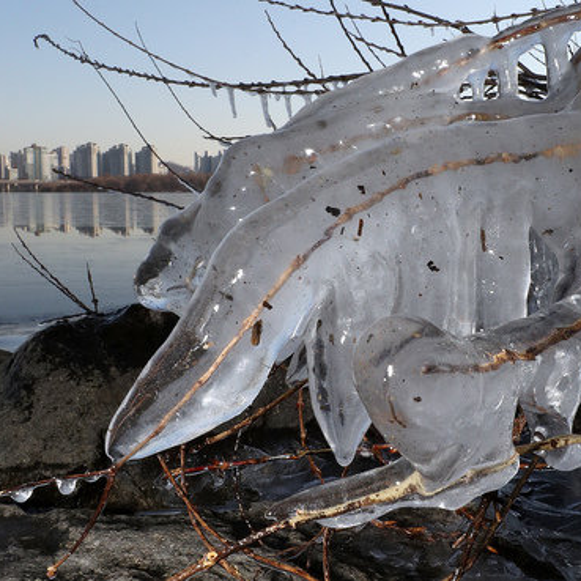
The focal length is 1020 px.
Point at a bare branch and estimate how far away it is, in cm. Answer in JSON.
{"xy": [210, 82], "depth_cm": 110.6}
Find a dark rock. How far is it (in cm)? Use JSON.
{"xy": [79, 416], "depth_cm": 156.3}
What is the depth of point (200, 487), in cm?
153.0
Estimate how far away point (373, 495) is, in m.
0.676
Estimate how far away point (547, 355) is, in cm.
67.4
